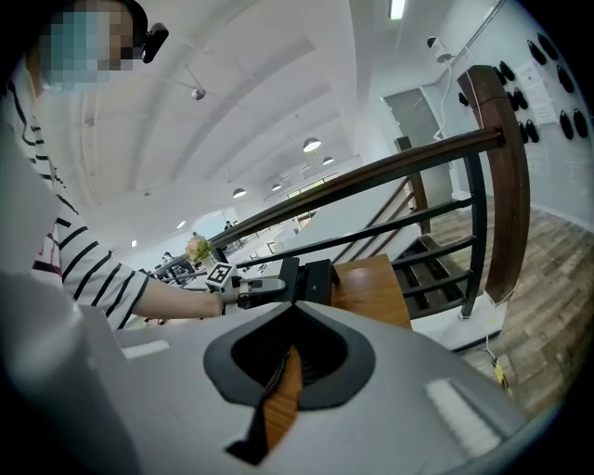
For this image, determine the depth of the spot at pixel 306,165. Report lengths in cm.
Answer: The spot at pixel 306,165 sits 623.5 centimeters from the camera.
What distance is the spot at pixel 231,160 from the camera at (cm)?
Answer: In this image, the depth of the spot at pixel 231,160 is roughly 476.2 centimeters.
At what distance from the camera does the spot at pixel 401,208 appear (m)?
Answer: The camera sees the spot at pixel 401,208 at a depth of 1.665 meters.
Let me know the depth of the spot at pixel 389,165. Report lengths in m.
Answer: The distance between the lens and the spot at pixel 389,165 is 0.400 meters.
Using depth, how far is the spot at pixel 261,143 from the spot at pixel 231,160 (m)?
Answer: The distance of the spot at pixel 261,143 from the spot at pixel 231,160 is about 1.322 meters.
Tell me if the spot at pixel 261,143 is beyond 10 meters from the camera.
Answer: no
